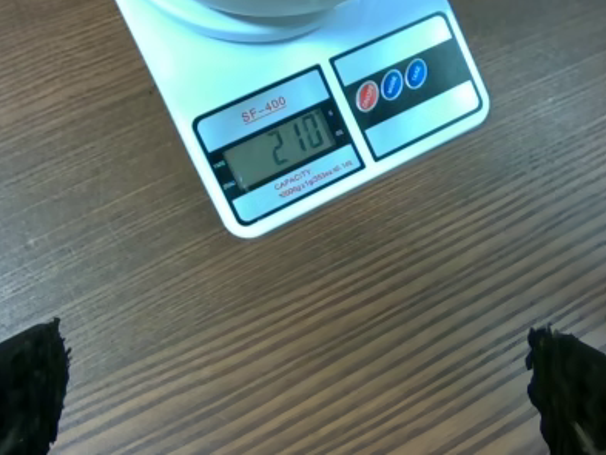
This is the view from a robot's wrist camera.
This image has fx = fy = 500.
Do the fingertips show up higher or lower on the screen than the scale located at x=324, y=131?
The fingertips are lower in the frame.
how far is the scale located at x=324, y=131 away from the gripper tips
The gap is 15.9 cm.
